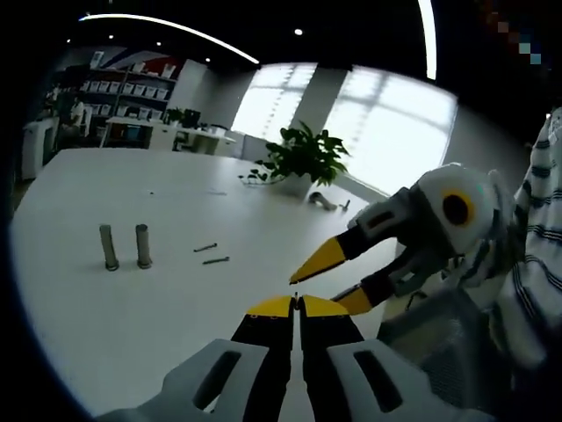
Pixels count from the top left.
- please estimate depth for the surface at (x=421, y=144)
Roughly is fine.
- 1.9 m
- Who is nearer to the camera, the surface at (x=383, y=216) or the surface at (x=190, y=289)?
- The surface at (x=383, y=216)
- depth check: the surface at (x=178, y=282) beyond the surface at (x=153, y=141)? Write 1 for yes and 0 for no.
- 0
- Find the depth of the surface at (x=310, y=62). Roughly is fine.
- 2.7 m
